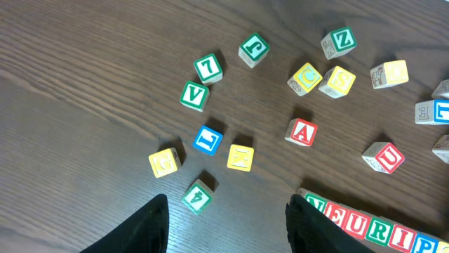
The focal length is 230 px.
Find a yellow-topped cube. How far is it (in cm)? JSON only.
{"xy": [306, 78], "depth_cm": 29.8}
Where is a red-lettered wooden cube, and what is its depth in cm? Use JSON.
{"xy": [302, 130], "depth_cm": 29.5}
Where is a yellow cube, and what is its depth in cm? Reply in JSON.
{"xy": [239, 159], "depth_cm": 29.3}
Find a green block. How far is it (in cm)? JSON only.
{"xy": [381, 228], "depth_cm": 28.8}
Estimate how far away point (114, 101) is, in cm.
32.6
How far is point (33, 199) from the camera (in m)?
0.318
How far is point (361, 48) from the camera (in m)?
0.332
